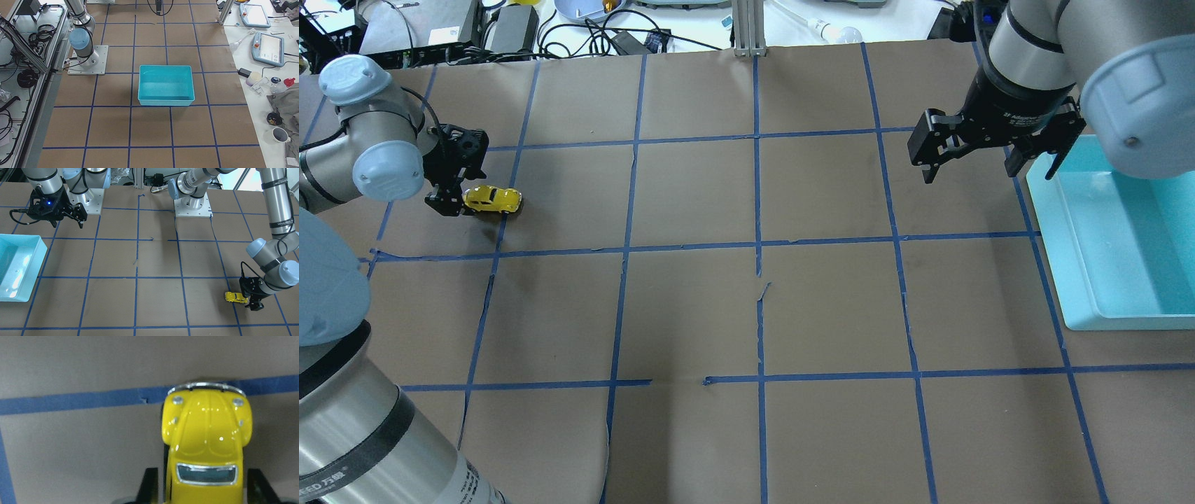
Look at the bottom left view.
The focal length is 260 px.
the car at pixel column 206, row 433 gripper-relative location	1 mm right, 36 mm up, 17 mm back
